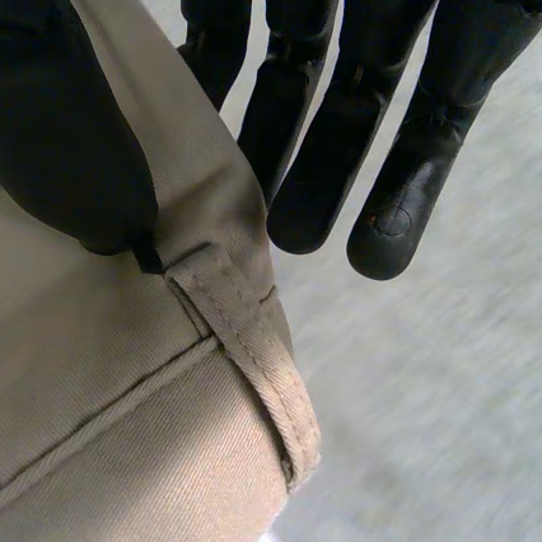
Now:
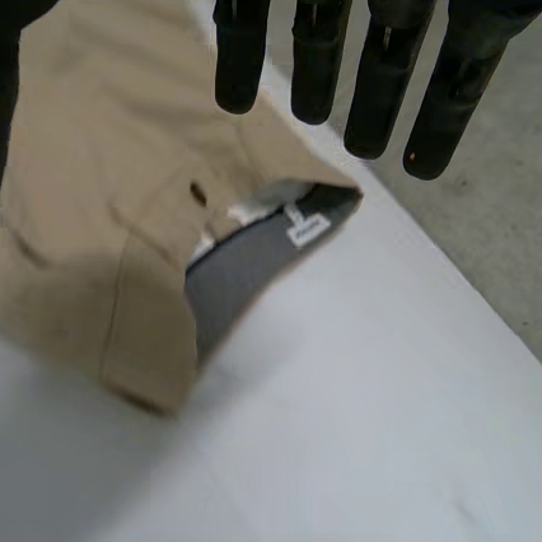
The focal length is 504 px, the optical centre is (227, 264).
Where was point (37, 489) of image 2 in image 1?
out of view
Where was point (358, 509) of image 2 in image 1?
out of view
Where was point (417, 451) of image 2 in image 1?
out of view
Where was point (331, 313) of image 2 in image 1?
out of view
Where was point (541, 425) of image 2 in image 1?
out of view
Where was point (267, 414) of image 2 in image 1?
out of view
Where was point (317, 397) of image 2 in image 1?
out of view
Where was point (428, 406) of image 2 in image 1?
out of view
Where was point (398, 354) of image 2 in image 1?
out of view
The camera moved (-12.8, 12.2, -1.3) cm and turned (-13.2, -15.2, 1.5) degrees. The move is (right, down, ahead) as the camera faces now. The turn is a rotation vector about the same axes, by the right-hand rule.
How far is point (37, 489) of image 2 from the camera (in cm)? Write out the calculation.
Match in image 1: out of view, so can't triangulate
Estimated depth ≈ 18.4 cm
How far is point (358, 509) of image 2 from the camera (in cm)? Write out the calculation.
Match in image 1: out of view, so can't triangulate
Estimated depth ≈ 27.3 cm
